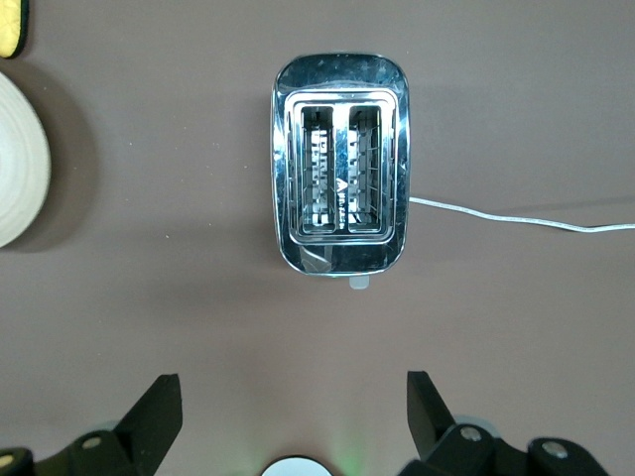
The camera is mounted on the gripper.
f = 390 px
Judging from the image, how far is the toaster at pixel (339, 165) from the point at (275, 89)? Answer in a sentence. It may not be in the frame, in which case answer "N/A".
My estimate is 10.5 cm.
